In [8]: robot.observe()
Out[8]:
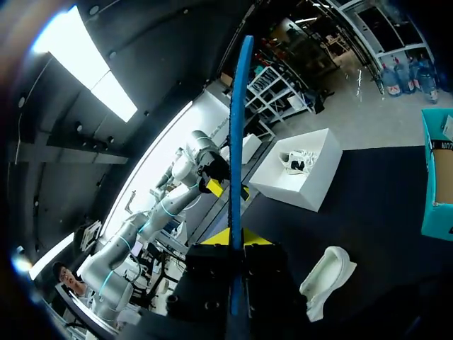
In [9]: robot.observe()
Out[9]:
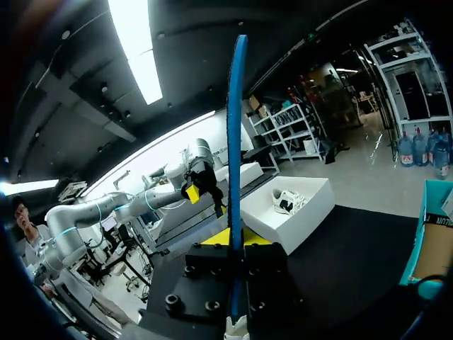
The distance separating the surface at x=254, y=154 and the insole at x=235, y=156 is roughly 140.7 in.
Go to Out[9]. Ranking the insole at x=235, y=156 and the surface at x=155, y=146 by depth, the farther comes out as the surface at x=155, y=146.
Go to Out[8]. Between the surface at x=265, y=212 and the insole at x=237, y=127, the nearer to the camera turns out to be the insole at x=237, y=127.
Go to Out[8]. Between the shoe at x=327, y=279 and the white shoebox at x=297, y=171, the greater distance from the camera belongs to the white shoebox.
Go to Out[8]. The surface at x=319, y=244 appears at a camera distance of 15.1 in.
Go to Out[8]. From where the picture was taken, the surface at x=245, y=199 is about 15.4 in away.
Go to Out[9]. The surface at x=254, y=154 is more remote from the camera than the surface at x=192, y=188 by 129.1 in.
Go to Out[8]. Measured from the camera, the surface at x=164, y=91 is 146.3 in away.
